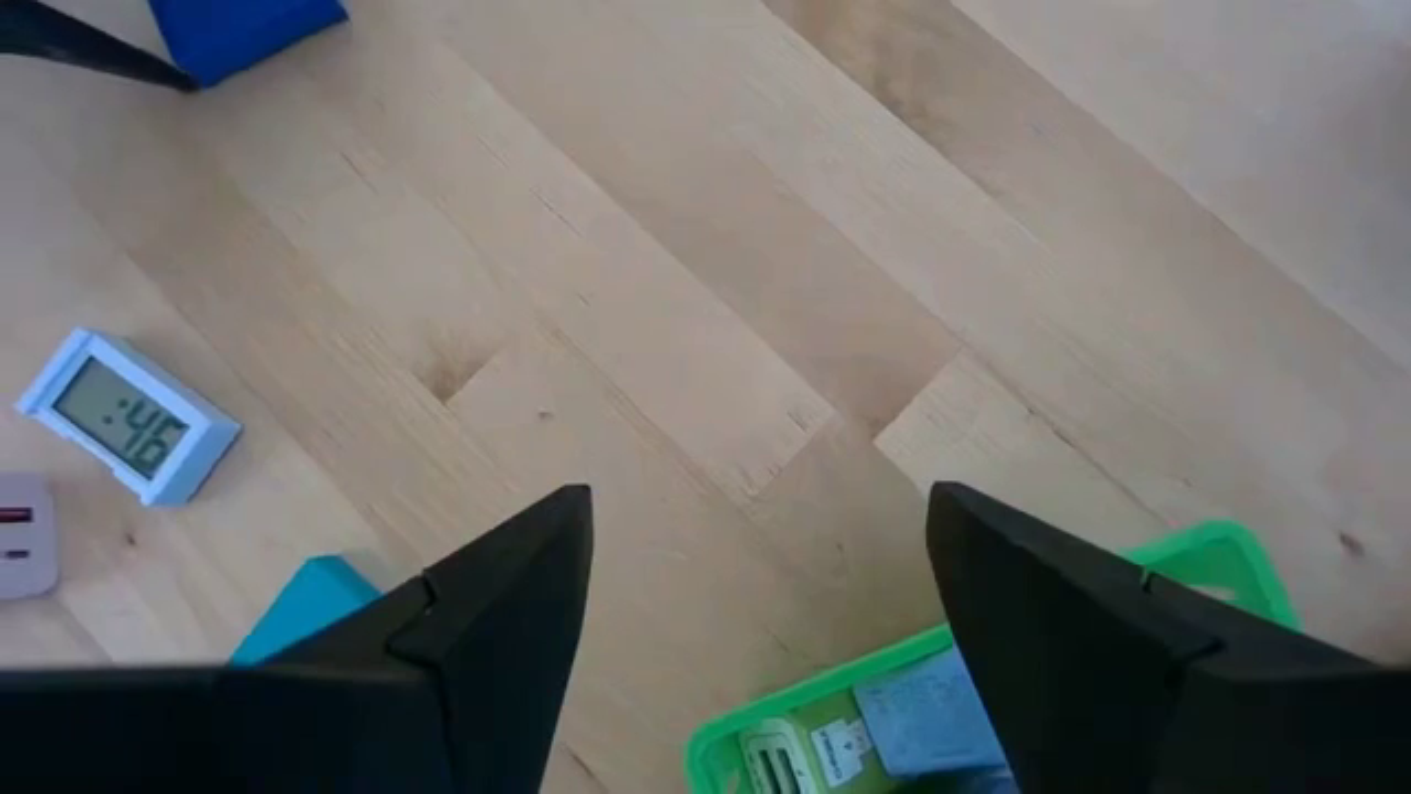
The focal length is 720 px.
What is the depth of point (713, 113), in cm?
26.4
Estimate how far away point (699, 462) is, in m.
0.245
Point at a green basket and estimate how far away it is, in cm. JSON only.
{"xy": [900, 715], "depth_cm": 18.1}
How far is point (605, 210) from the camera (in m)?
0.260
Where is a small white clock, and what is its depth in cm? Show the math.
Pixel: (128, 415)
Endpoints: (51, 358), (208, 475)
Span in pixels = √((208 − 51)² + (475 − 358)²) = 196 px
Real span ≈ 6.6 cm
Distance from the camera = focal length × real span ÷ span in pixels = 720 × 6.6 ÷ 196 = 24.2 cm
